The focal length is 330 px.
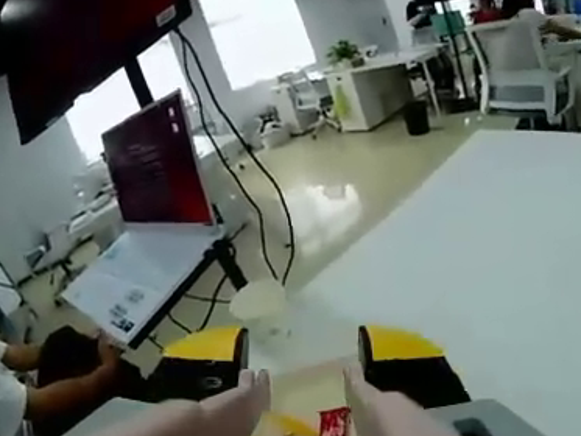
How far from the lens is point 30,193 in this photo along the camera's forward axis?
3.078 metres

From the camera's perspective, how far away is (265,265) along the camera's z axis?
6.890ft

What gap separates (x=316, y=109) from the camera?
4181 millimetres

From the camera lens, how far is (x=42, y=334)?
80.92 inches

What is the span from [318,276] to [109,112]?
156.94 inches

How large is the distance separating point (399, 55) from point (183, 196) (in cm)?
373.0

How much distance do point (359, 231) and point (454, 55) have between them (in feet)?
8.324

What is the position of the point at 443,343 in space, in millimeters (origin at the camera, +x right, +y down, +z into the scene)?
(174, 152, 337)

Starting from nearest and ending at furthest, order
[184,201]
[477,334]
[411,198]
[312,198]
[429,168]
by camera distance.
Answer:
[477,334] < [184,201] < [411,198] < [429,168] < [312,198]

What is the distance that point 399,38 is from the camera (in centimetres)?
514.4

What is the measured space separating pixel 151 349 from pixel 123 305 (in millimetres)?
1321

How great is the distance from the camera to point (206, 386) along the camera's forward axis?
0.227 feet

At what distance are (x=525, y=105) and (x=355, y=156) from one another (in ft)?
6.135

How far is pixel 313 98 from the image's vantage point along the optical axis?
4.180 meters

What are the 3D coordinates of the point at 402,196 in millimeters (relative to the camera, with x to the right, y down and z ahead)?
(774, -134, 2181)

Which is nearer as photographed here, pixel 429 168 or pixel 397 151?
pixel 429 168

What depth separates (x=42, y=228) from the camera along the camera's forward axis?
323.2cm

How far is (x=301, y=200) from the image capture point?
8.954ft

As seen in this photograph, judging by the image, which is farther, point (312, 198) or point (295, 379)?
point (312, 198)

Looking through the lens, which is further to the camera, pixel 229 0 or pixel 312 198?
pixel 229 0

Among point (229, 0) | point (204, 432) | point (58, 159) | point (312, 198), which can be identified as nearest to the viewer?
point (204, 432)

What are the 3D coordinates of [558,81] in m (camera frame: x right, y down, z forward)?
(1.424, -0.669, 1.197)

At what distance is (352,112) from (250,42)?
216.8cm
